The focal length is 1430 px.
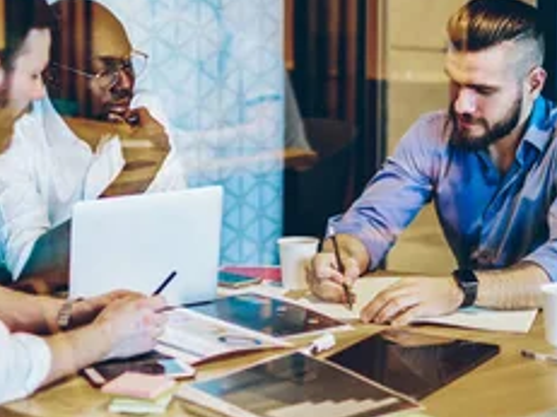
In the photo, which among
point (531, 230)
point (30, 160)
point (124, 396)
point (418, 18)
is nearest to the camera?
point (124, 396)

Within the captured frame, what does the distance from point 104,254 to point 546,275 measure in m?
0.88

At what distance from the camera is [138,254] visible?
8.21 feet

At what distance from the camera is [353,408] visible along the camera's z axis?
2075 millimetres

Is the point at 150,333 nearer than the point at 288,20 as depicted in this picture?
Yes

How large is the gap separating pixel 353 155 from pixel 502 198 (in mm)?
1954

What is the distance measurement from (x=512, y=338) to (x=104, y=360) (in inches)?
28.3

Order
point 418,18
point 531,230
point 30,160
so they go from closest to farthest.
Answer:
point 531,230 < point 30,160 < point 418,18

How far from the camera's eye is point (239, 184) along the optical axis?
5.29 m

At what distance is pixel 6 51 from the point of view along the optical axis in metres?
3.04

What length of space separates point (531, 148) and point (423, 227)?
5.79 ft

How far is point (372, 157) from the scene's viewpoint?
504 cm

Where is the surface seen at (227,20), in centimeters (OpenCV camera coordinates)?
(-18, -67, 508)

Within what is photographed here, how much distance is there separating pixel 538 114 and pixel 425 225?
1714mm

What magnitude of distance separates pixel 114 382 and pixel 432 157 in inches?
51.4

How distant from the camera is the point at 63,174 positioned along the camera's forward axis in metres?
3.97

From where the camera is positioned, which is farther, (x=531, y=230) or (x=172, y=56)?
(x=172, y=56)

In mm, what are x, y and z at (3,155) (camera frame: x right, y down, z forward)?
(-709, -136, 3665)

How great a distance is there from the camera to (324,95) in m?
5.15

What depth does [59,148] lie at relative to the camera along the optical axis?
4011mm

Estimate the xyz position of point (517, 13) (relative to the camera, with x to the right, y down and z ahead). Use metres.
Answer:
(0.52, -0.43, 3.17)

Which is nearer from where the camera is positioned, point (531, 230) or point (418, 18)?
point (531, 230)

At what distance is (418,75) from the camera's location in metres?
4.92
